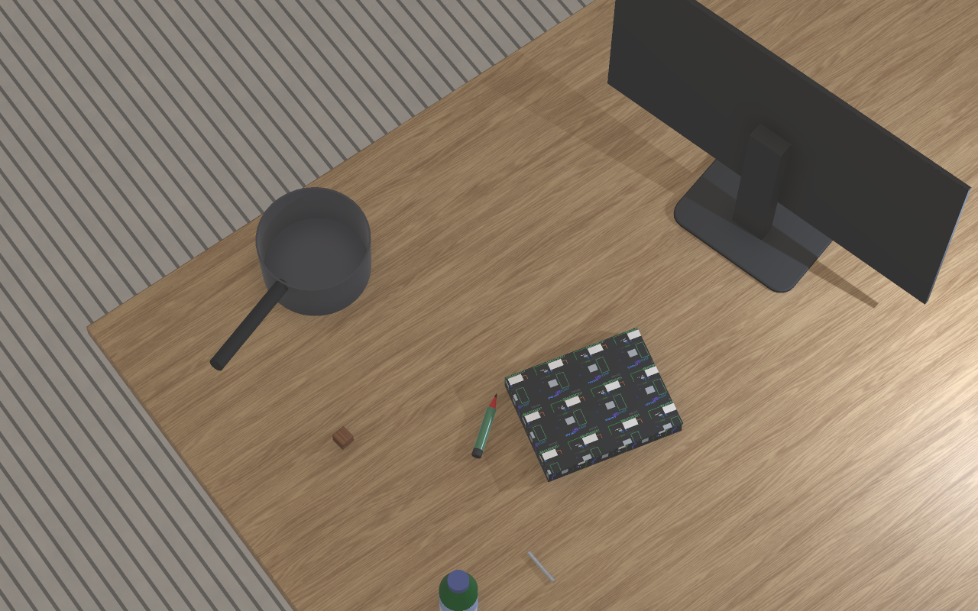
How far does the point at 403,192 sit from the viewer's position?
3960mm

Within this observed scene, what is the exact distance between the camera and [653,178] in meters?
3.973

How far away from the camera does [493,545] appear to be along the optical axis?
146.62 inches

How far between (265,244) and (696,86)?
2.259 feet

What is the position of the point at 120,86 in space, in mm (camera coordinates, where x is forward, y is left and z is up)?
(4945, 702, 417)

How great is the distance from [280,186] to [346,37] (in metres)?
0.343

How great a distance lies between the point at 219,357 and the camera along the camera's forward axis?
370.9 cm

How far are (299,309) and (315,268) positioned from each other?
78 millimetres

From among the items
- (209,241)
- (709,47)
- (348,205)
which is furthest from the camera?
(209,241)

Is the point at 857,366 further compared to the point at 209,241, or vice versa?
the point at 209,241

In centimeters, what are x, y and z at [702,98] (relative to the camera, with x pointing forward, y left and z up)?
(376.0, -30.9, 30.0)

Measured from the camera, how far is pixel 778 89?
141.28 inches

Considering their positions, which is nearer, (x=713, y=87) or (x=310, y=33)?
(x=713, y=87)

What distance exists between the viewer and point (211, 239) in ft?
15.787

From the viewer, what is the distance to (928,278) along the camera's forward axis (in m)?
3.712

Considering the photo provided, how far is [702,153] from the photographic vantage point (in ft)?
13.094

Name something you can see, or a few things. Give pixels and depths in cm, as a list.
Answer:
- bottle [458,592]: 356.2 cm
- pot [307,259]: 390.7 cm

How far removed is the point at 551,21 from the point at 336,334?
1.340m
